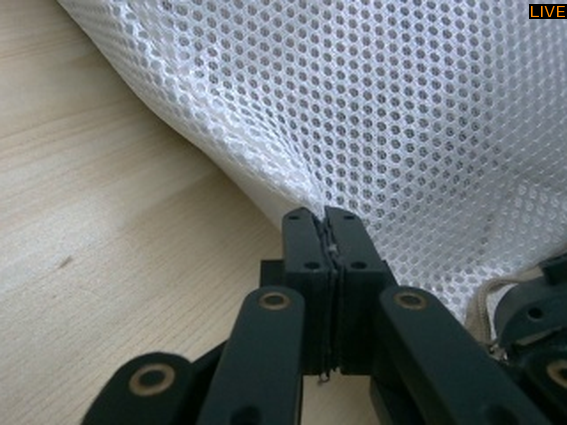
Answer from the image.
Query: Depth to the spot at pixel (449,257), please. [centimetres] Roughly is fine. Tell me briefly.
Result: Estimated at 17cm.
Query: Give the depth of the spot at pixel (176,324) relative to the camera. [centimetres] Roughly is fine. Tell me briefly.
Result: Depth: 14cm.
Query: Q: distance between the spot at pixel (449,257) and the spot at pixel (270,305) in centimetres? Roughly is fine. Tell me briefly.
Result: ~13cm
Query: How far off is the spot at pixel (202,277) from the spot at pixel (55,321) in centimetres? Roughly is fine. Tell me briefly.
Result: Just about 5cm.
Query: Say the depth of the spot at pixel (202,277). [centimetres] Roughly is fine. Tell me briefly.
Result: The depth is 15cm.
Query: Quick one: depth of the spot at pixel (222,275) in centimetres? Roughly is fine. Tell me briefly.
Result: It's roughly 15cm from the lens.
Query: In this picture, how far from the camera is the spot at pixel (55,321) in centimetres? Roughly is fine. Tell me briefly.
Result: Maybe 12cm.
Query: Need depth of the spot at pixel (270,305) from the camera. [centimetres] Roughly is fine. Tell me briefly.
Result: Estimated at 7cm.
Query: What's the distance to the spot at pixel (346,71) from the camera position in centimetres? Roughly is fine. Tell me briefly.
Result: Looks like 15cm.
